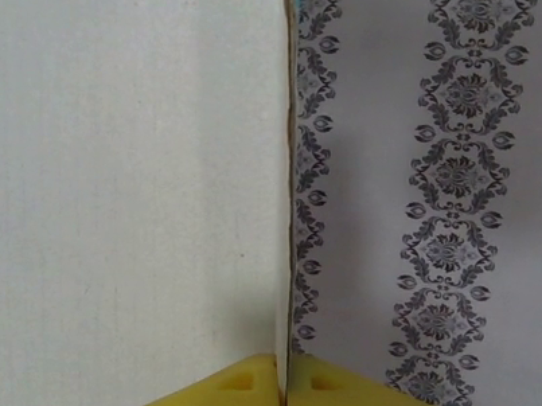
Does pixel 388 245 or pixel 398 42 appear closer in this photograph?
pixel 398 42

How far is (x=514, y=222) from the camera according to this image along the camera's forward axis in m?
0.388

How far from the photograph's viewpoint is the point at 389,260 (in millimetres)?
421

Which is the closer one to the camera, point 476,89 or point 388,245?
point 476,89

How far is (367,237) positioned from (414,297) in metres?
0.061

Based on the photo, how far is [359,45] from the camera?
0.388 m

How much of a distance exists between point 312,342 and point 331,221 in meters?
0.110

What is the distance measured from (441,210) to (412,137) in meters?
0.060

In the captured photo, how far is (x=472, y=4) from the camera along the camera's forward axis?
0.361 meters

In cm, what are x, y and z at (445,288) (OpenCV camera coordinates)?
(13.6, 6.6, 41.3)

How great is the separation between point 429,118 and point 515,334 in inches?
7.02

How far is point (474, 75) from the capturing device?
1.221 feet

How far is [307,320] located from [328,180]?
12.3cm

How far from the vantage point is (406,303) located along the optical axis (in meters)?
0.425

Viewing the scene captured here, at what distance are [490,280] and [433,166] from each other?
0.098 meters

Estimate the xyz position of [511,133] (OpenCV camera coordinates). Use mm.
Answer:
(172, -50, 374)

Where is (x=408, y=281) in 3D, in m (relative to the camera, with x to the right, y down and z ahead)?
(0.109, 0.062, 0.421)

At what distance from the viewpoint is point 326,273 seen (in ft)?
1.436

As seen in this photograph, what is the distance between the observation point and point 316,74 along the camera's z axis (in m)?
0.400

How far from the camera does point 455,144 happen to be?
0.387 m
